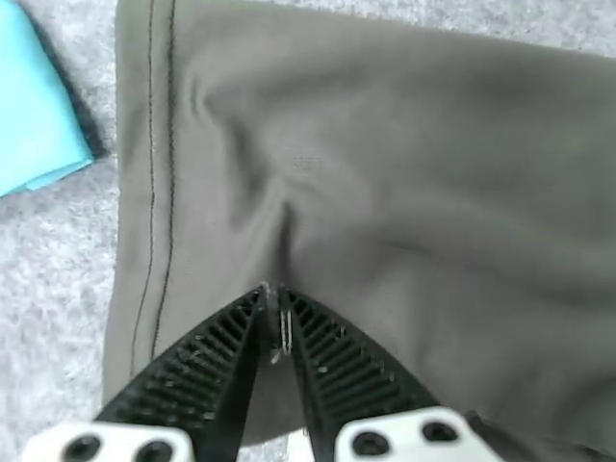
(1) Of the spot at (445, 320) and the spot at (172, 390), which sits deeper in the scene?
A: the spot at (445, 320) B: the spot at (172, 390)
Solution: A
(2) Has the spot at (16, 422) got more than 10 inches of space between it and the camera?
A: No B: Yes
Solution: A
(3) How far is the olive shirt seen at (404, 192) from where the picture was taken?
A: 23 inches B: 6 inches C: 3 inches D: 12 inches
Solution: B
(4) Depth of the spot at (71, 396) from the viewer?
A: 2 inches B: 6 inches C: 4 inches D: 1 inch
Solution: B
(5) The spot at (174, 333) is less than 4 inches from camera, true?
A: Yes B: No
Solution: B
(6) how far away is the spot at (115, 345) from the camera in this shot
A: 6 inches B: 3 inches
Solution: A
